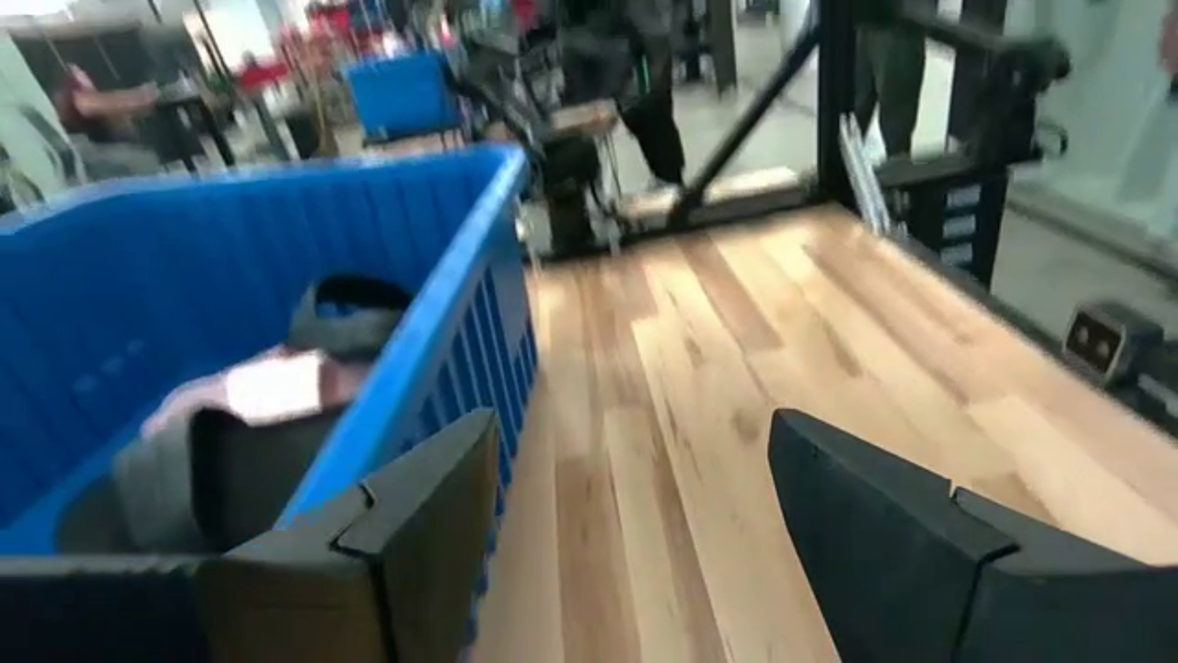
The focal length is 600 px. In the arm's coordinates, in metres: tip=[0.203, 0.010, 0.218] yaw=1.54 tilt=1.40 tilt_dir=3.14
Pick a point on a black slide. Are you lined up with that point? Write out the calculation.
Black slide: at (350, 302)
Spot straight below the gripper: below the picture
Error right in the picture ≈ -0.237 m
Error up in the picture ≈ 0.360 m
Picture right, in the arm's axes = (cos(yaw), sin(yaw)) = (cos(1.54), sin(1.54)) = (0.031, 1.000)
Picture up, in the arm's axes = (-sin(yaw), cos(yaw)) = (-1.000, 0.031)
Move = error right × picture right + error up × picture up = -0.237 × (0.031, 1.000) + 0.360 × (-1.000, 0.031) = (-0.367, -0.226) m
Goal = tip + move = (0.203, 0.010) + (-0.367, -0.226) = (-0.164, -0.216) m
Distance to move = √((-0.367)² + (-0.226)²) = 0.431 m
Lined up (within 0.02 m)? 0.431 ≥ 0.02, so no
